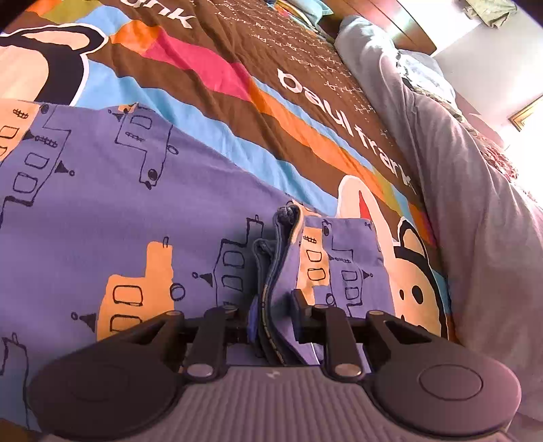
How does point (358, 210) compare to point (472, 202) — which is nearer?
point (358, 210)

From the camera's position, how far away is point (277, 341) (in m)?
0.124

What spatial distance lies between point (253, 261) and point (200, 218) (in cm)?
4.3

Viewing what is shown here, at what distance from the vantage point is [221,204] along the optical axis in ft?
0.543

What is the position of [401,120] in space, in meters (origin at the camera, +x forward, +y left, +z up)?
(0.578, -0.351, 0.319)

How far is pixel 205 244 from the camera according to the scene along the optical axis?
0.146 m

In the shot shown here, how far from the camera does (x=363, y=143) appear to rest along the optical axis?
434mm

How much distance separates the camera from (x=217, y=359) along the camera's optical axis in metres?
0.064

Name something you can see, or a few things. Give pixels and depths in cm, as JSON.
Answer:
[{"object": "bedspread", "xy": [305, 112], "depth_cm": 33.7}, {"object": "pants", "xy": [135, 211], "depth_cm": 12.5}]

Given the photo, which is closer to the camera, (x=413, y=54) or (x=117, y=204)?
(x=117, y=204)

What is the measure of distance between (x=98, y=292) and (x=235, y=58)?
0.326 metres

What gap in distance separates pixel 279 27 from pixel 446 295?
810 millimetres

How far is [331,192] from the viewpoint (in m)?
0.278

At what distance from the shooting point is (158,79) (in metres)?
0.184

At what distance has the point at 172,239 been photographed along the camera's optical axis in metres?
0.134

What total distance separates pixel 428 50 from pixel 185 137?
6.471ft

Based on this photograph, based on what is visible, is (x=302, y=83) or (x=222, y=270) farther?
(x=302, y=83)

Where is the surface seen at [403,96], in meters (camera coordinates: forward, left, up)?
(0.589, -0.379, 0.413)
